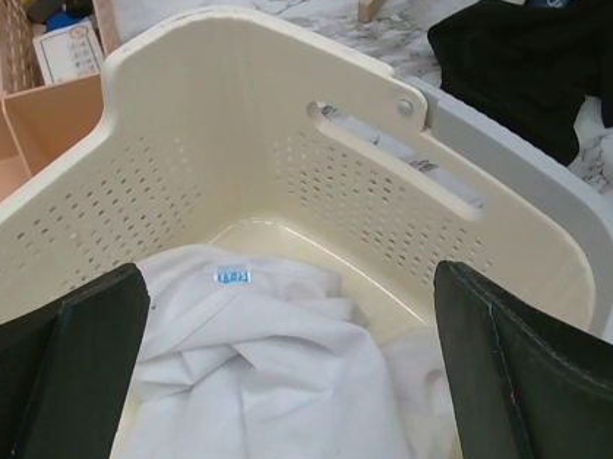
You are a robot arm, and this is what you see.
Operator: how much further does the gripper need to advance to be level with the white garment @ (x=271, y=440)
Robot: 2.2 cm
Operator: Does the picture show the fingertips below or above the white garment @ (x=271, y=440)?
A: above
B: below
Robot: A: above
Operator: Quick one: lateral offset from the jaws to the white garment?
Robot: 1.8 cm to the left
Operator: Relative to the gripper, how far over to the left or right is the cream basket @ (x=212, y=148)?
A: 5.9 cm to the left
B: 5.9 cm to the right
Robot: A: 5.9 cm to the left
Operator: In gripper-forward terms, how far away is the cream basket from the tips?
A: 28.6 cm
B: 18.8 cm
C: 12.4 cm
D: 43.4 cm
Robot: B: 18.8 cm
